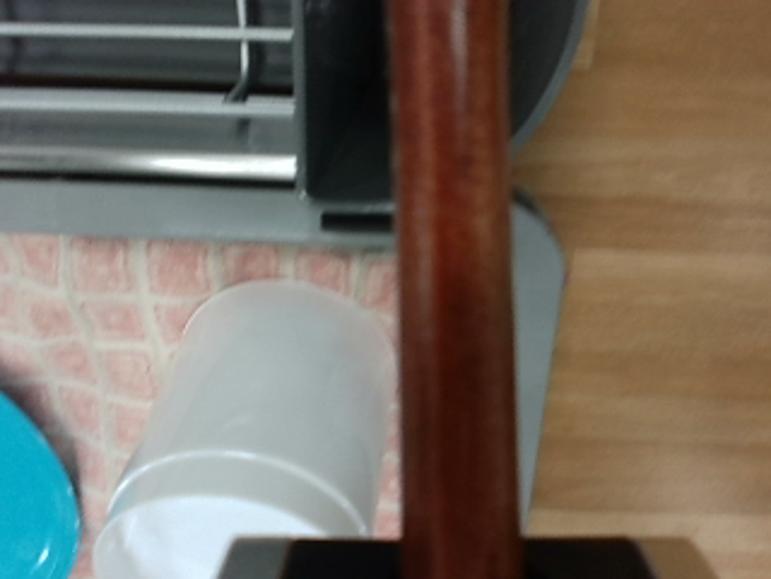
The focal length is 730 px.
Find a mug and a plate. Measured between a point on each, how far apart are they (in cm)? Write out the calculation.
Mug: at (254, 435), depth ≈ 17.5 cm
Plate: at (20, 512), depth ≈ 28.0 cm
Difference in the image plane ≈ 12.0 cm
Depth difference = 28.0 - 17.5 = 10.5 cm
Distance = √(difference in the image plane² + depth difference²) = √(12.0² + 10.5²) = 15.9 cm
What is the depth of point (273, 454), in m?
0.171
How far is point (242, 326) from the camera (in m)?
0.211
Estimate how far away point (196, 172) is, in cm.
19.0
